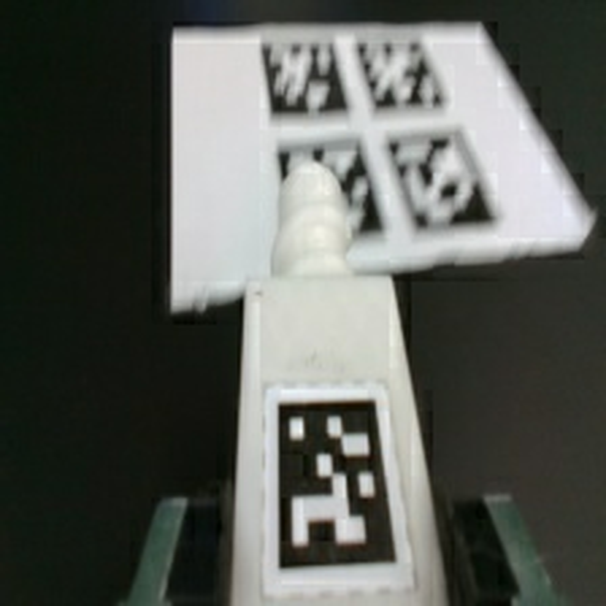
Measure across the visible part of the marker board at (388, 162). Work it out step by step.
True span ≈ 21.6 cm
Opposite edges: (172, 170), (559, 157)
Span in the image = sqrt((559 - 172)^2 + (170 - 157)^2) = 387 px
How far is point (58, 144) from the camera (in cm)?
20.8
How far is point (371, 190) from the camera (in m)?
0.218
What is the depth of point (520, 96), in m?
0.276
